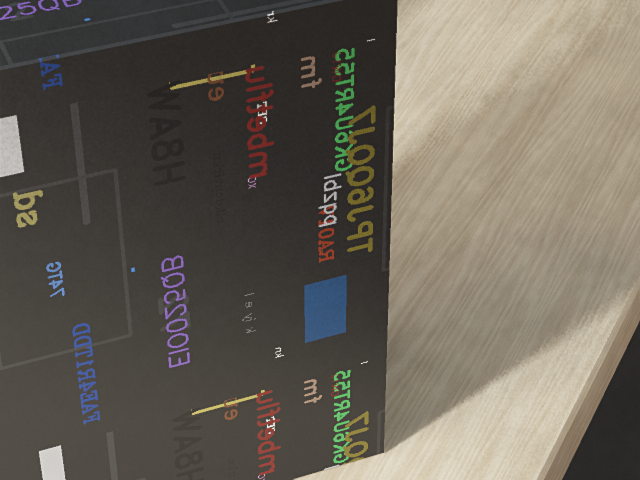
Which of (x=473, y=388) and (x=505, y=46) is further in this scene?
(x=505, y=46)

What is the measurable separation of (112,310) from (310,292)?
0.070 m

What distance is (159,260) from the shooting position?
539 mm

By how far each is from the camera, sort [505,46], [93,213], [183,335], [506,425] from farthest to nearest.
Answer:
[505,46] → [506,425] → [183,335] → [93,213]

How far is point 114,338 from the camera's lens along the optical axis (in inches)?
21.68

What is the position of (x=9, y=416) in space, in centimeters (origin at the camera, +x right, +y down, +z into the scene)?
(-10.2, 5.8, 55.3)

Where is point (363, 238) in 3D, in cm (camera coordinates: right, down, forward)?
(1.5, -0.1, 56.7)

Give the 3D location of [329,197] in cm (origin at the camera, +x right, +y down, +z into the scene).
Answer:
(0.3, -1.4, 55.1)

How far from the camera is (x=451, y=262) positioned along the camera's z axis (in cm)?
72.6

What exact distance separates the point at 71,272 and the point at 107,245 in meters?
0.014

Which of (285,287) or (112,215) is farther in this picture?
(285,287)

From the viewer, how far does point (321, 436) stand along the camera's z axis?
2.021ft

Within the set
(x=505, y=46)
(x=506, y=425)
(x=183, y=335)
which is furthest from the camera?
(x=505, y=46)

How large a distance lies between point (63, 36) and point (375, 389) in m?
0.192

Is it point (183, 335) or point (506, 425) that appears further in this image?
point (506, 425)

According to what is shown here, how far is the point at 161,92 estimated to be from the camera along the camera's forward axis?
502mm

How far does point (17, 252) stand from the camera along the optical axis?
516mm

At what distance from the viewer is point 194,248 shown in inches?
21.31

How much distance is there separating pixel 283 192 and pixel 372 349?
85 mm

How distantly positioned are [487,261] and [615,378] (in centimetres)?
69.8

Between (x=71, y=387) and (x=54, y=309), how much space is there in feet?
0.113

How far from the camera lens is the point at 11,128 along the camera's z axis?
0.489 meters

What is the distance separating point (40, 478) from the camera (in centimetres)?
57.4
